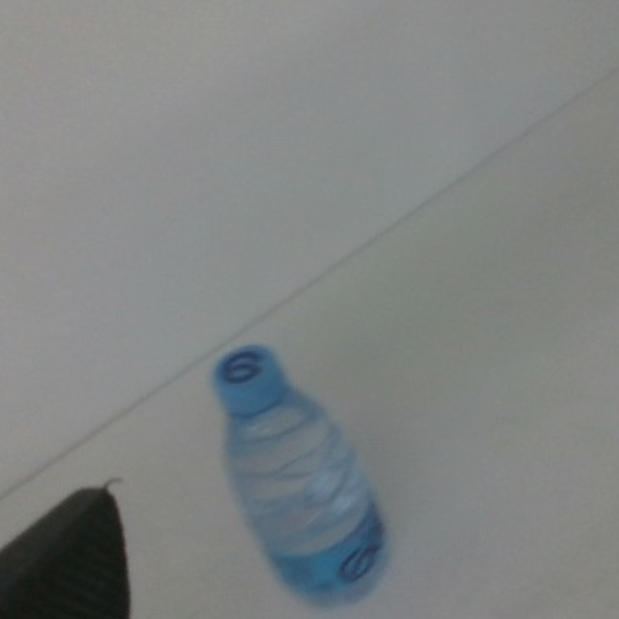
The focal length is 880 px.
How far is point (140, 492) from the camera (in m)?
0.584
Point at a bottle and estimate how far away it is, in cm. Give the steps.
Position in the image: (294, 471)
Edges: (240, 502), (348, 448)
Apparent size = √((348 − 240)² + (502 − 448)²) = 121 px
Physical size ≈ 5.8 cm
Distance = focal length × physical size ÷ apparent size = 880 × 5.8 ÷ 121 = 42.2 cm
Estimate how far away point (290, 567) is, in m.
0.447
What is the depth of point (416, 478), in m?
0.538
